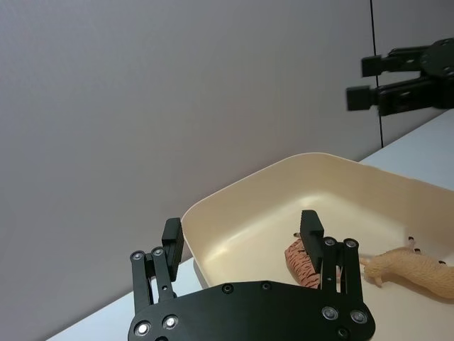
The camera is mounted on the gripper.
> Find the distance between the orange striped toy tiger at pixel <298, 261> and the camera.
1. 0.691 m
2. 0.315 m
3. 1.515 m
2.
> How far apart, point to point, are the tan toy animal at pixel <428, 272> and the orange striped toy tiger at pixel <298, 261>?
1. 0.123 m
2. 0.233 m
1.
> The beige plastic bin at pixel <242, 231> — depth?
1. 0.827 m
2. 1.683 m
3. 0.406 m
3.
